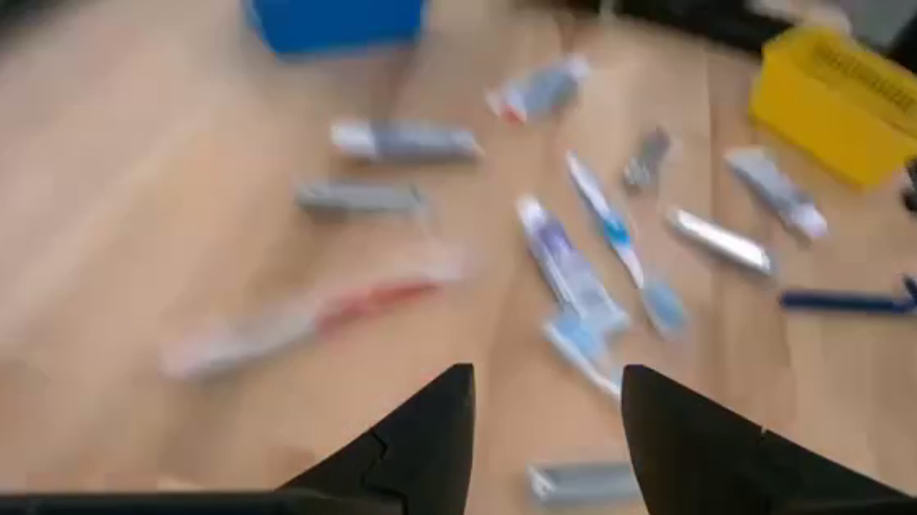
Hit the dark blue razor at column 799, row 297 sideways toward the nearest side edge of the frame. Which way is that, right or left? right
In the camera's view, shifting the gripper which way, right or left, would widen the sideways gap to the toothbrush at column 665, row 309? left
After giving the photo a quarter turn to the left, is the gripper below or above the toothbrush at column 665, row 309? below
